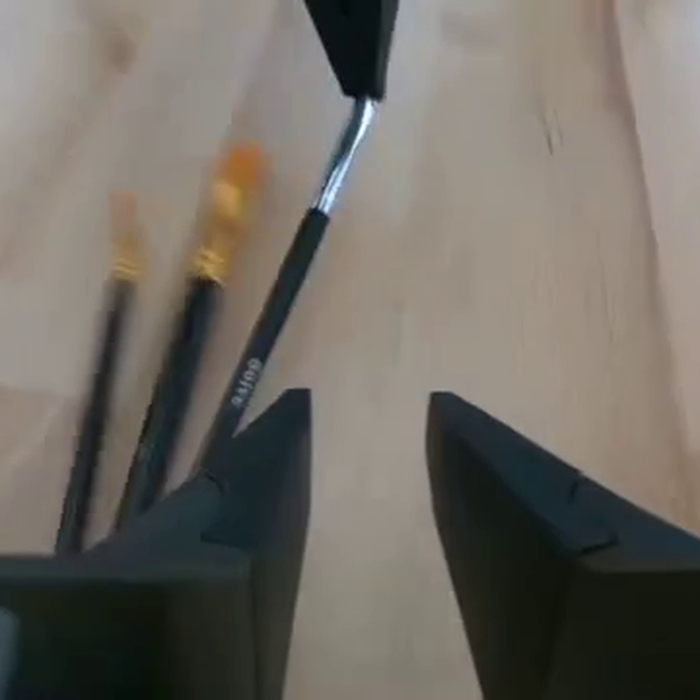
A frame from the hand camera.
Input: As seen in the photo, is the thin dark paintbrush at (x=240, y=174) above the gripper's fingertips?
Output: yes
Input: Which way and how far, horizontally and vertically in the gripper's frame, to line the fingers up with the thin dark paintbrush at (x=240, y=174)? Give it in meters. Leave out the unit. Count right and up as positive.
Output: (-0.036, 0.038)
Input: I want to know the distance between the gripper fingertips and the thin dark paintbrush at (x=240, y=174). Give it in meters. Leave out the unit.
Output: 0.123
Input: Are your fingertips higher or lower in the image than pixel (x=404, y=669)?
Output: higher
